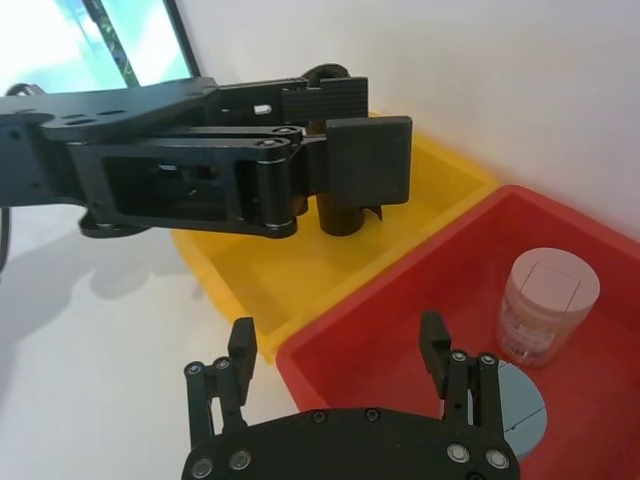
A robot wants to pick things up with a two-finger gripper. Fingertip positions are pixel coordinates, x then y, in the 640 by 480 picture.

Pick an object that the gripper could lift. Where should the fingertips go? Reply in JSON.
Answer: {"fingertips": [[489, 280], [598, 332]]}

